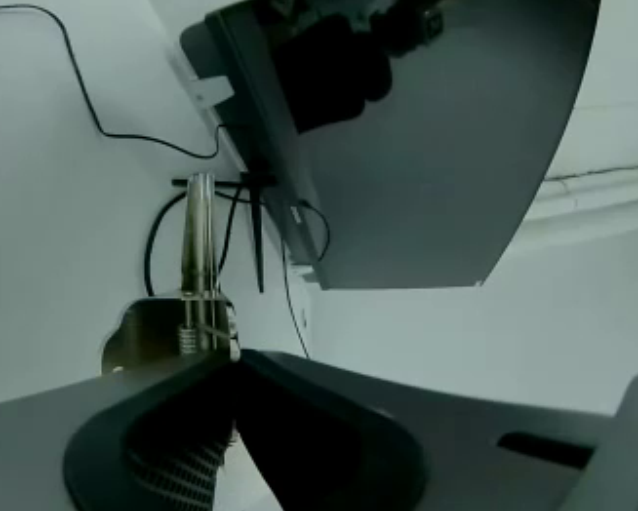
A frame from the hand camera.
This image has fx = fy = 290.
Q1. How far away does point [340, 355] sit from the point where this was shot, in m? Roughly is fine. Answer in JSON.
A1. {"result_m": 1.07}

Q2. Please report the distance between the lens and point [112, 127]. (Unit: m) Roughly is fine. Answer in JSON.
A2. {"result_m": 0.20}

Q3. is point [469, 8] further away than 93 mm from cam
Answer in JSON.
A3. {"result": true}

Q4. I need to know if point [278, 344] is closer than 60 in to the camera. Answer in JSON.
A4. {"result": true}

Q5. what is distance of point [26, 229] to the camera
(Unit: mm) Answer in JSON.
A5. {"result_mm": 127}

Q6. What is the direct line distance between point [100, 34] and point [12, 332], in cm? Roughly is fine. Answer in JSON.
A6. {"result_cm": 27}

